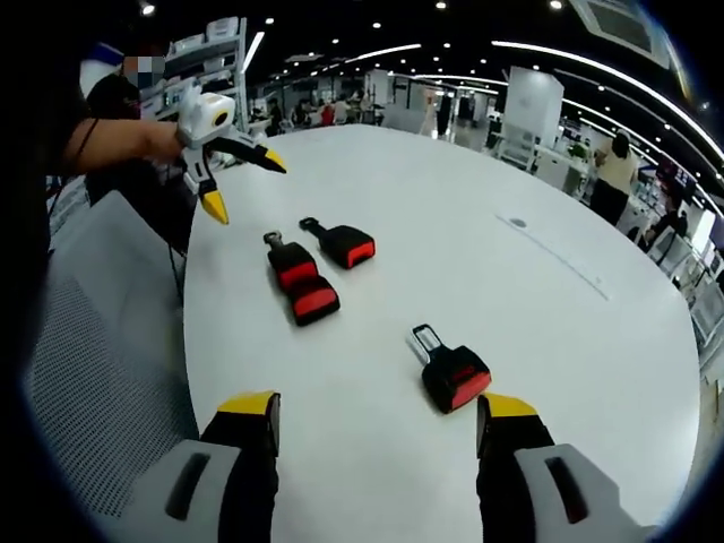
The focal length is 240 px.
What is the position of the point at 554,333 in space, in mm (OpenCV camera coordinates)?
(247, 71, 243)

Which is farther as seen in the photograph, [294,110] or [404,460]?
[294,110]

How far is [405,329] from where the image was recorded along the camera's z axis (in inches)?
9.91

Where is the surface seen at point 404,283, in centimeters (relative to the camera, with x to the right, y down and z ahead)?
(4.5, 0.5, 30.4)

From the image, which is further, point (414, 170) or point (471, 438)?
point (414, 170)

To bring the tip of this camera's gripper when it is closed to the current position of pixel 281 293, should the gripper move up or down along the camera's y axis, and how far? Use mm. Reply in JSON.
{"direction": "up", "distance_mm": 44}

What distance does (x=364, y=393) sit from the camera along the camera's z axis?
200 mm

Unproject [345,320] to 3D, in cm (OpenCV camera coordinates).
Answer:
(-2.6, 4.5, 25.9)

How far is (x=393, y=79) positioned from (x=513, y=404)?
640.9cm

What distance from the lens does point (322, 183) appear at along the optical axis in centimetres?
56.1

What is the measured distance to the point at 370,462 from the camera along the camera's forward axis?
153 mm

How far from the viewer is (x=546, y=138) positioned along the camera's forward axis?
2.739 meters

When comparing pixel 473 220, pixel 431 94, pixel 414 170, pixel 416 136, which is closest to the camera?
pixel 473 220

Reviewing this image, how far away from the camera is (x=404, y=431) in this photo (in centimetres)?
17.3

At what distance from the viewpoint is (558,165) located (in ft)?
6.258

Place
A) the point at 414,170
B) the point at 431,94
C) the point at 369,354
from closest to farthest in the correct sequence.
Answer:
the point at 369,354
the point at 414,170
the point at 431,94

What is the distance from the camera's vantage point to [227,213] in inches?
18.05

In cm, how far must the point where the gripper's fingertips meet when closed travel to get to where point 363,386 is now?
8.7

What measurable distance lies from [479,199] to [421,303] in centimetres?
39.6

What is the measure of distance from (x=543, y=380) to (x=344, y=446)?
219 mm

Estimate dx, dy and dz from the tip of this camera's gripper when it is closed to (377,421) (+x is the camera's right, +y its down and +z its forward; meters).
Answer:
(0.003, 0.060, 0.055)

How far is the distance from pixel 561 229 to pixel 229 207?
83.1cm

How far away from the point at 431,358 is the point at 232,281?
0.906 feet

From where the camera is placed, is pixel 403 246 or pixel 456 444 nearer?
pixel 456 444

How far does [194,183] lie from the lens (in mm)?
247

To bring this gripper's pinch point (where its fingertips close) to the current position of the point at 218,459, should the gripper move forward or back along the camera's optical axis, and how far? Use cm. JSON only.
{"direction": "back", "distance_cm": 7.8}

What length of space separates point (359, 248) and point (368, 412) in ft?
0.650
